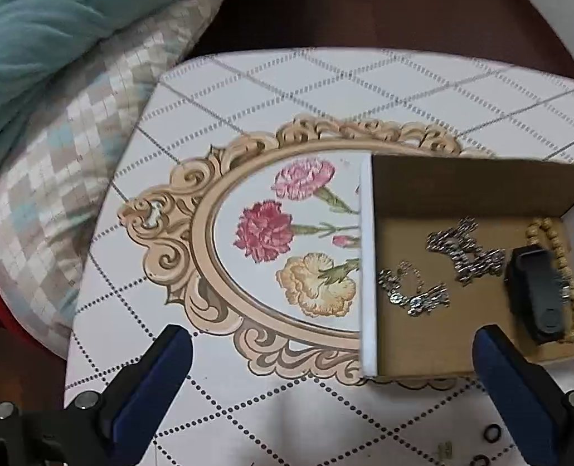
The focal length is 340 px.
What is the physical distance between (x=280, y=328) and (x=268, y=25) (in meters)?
1.238

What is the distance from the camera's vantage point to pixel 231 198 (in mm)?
270

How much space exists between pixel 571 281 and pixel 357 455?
0.653ft

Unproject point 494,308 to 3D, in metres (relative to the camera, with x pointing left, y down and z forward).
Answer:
(-0.141, 0.054, 0.200)

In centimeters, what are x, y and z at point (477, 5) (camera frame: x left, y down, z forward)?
(-79.4, -100.2, 107.3)

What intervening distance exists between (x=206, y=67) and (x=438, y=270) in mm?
324

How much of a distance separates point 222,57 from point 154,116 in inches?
4.19

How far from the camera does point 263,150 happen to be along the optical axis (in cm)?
28.6

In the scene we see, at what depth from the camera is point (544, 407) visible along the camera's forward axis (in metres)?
0.056

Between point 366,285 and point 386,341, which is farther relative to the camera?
point 386,341

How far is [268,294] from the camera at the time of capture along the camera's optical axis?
233 mm

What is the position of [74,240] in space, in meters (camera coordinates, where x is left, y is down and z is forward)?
(0.216, 0.009, 0.297)

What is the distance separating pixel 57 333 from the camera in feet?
0.917

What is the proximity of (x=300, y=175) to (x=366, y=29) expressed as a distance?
3.489 feet

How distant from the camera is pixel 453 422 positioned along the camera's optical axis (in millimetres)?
176

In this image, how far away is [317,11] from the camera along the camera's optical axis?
113.0 centimetres

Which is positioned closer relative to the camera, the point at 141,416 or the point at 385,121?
the point at 141,416

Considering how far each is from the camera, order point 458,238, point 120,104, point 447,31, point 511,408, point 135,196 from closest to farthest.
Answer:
1. point 511,408
2. point 458,238
3. point 135,196
4. point 120,104
5. point 447,31

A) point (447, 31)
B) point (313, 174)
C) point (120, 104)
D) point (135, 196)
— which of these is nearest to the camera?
point (313, 174)

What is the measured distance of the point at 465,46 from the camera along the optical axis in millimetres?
958

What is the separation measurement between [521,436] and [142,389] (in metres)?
0.101

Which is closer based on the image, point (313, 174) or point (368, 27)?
point (313, 174)

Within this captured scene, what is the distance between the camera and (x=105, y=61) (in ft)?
1.187
